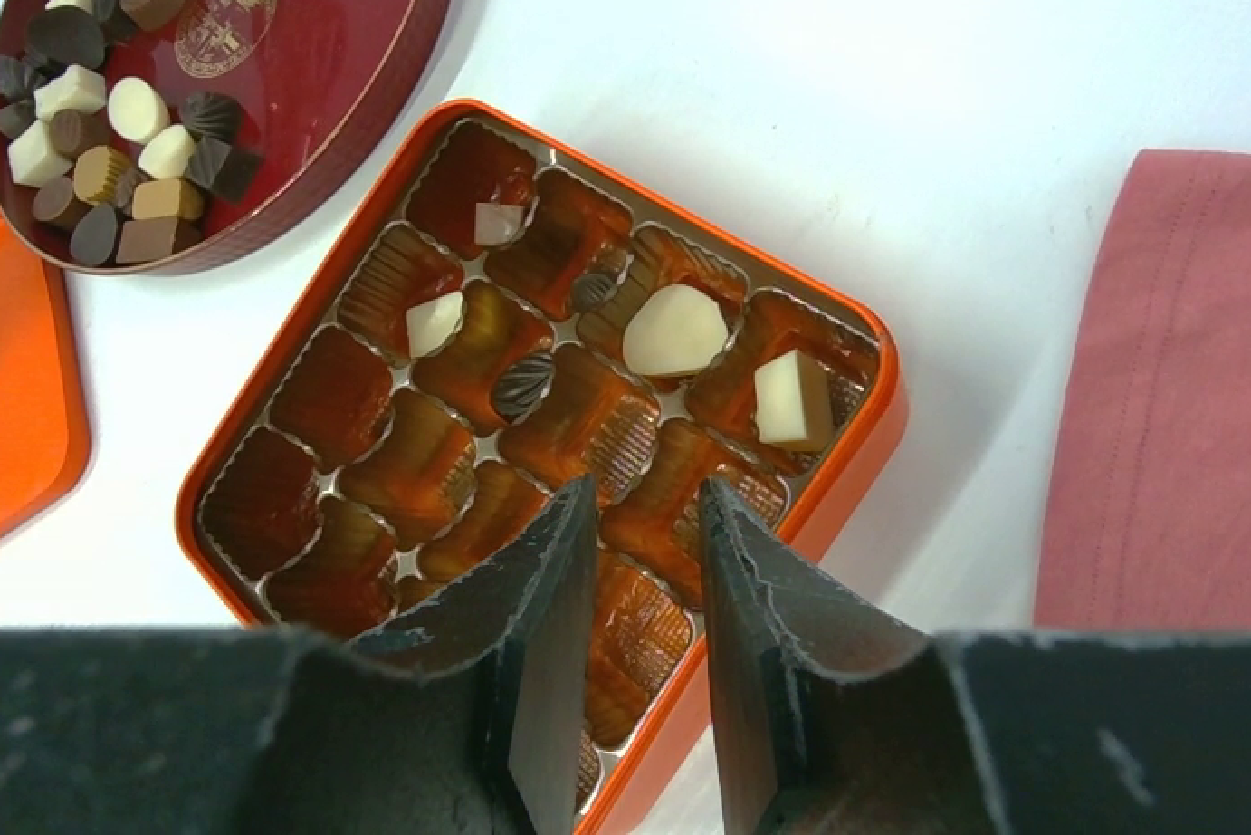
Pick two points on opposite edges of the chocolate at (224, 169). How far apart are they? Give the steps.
Actual span ~ 2.7 cm
Edge pixels: (194, 154), (249, 182)
Apparent span = sqrt((249 - 194)**2 + (182 - 154)**2) = 62 px
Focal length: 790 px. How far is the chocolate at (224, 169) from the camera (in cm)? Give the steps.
Distance = focal length * actual span / apparent span = 790 * 2.7 / 62 = 34.4 cm
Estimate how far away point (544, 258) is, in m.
0.275
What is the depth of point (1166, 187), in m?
0.226
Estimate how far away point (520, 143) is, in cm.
25.8
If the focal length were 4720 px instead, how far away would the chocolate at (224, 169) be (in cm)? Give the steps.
Distance = focal length * actual span / apparent span = 4720 * 2.7 / 62 = 205.5 cm
